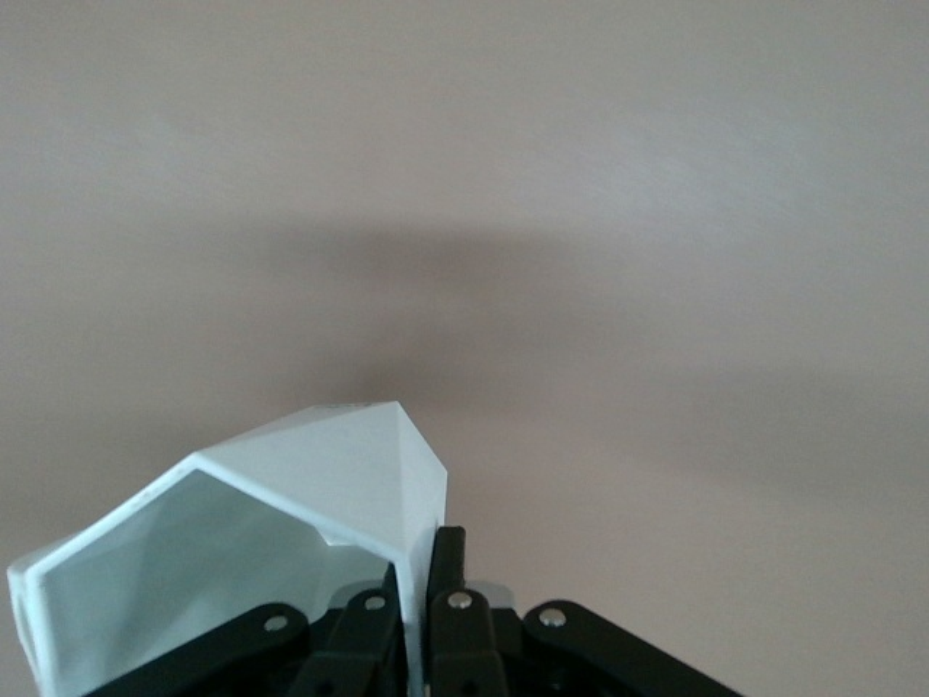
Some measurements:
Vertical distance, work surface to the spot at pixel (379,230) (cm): 0.0
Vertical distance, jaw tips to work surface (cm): 21.0
